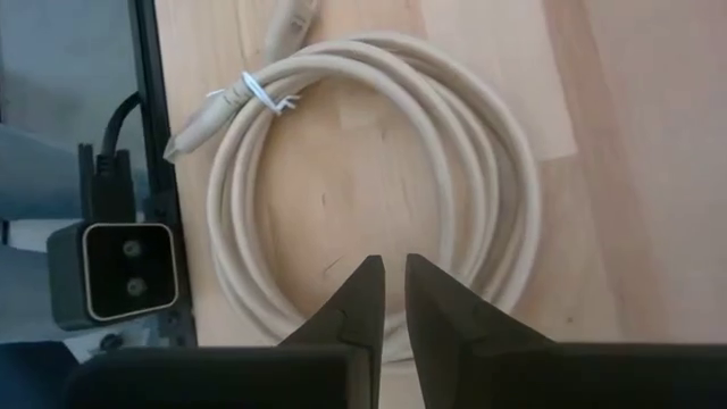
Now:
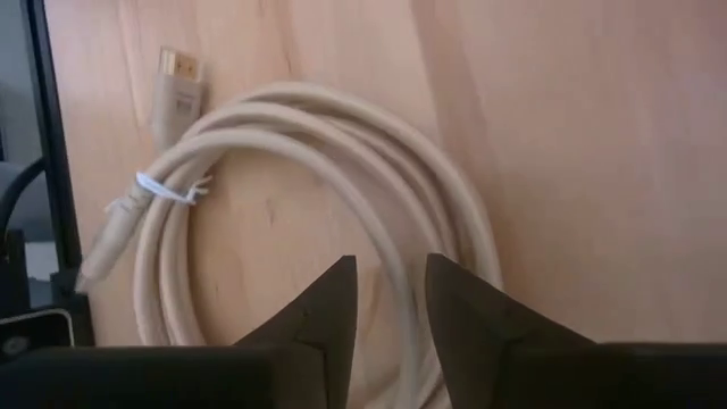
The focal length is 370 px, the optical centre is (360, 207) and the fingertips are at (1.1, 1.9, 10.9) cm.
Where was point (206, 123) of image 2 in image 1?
[318, 49]
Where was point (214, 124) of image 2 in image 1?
[325, 51]
